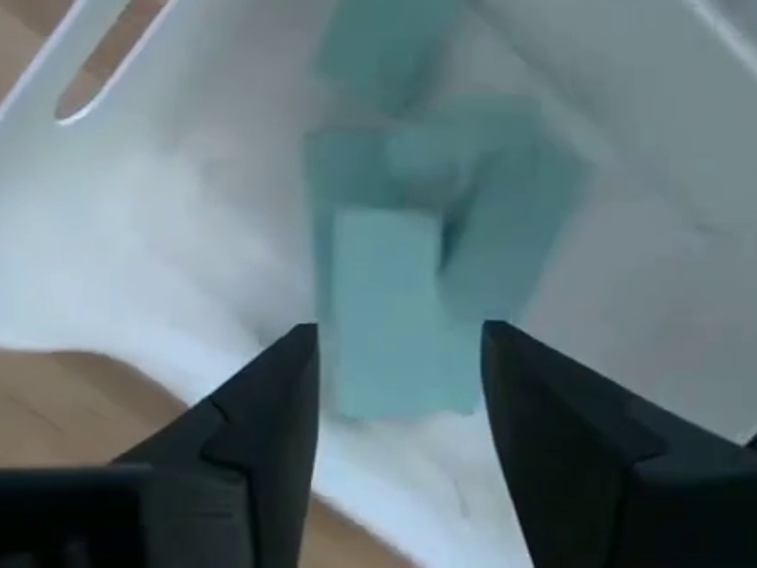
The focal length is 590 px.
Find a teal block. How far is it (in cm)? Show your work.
Pixel: (398, 11)
Edge pixels: (335, 14), (439, 54)
Size in the image = sqrt((439 - 335)^2 + (54 - 14)^2) = 111 px
True size: about 3.5 cm
Distance from the camera = focal length * true size / size in the image = 590 * 3.5 / 111 = 18.6 cm
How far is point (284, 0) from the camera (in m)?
0.180
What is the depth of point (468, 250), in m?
0.197
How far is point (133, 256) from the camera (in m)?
0.196
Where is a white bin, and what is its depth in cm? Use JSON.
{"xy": [117, 232], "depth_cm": 19.4}
